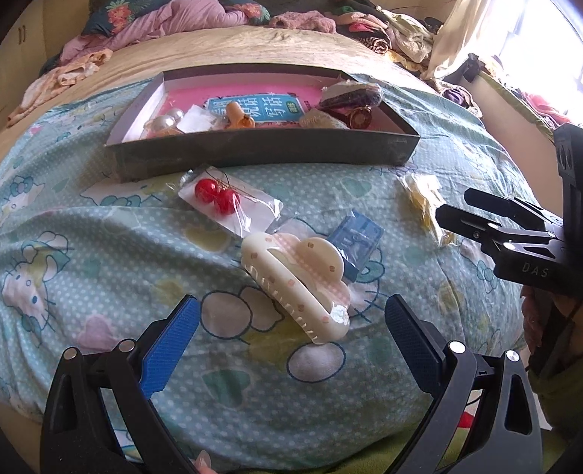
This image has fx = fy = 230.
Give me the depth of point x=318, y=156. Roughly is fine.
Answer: 20 cm
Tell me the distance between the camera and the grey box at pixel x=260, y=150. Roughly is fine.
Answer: 18 cm
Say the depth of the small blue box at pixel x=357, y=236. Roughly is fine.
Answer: 14 cm
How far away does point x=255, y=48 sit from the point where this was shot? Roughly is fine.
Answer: 49 cm
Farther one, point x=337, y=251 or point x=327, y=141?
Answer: point x=327, y=141
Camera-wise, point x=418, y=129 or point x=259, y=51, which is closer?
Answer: point x=418, y=129
